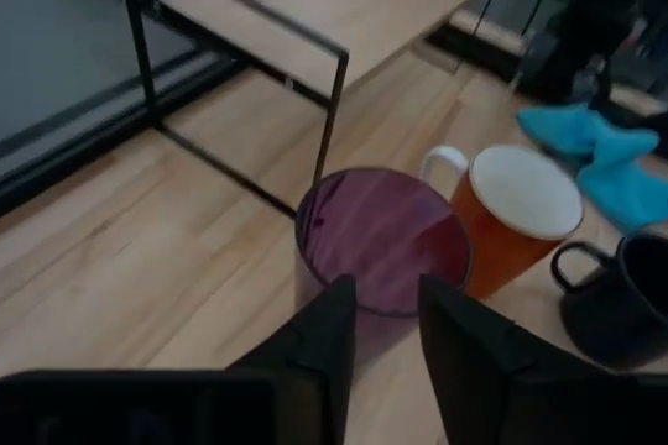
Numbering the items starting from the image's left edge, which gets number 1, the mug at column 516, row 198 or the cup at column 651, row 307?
The mug.
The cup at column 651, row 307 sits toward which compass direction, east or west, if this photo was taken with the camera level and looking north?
East.
